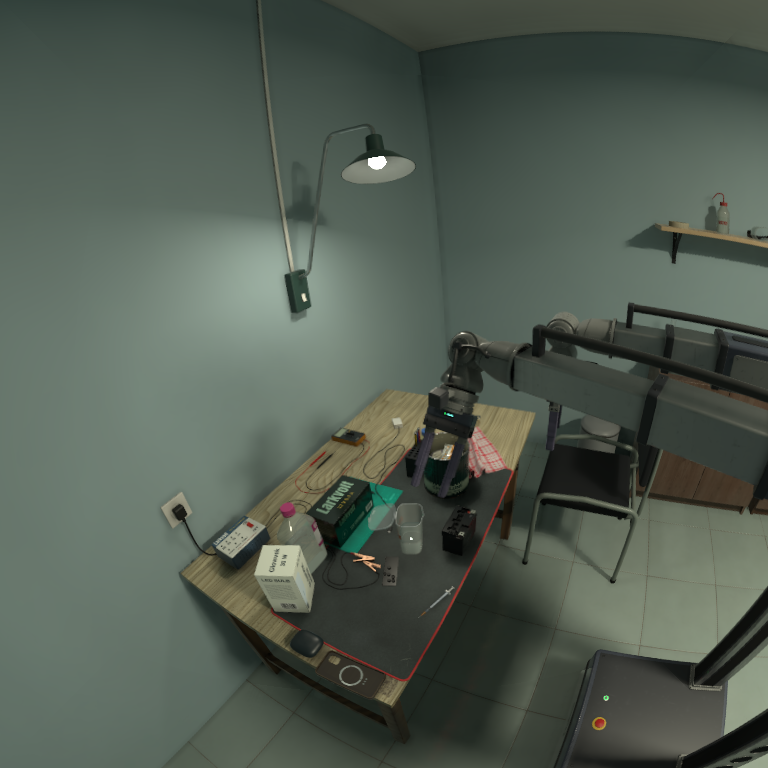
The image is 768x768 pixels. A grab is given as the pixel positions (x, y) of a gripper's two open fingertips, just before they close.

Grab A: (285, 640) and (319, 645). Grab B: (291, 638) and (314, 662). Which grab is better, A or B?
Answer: B

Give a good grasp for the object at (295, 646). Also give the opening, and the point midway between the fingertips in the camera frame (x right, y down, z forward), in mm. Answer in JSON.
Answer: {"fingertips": [[295, 657], [315, 631]], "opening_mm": 84, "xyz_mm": [-183, 609, 770]}

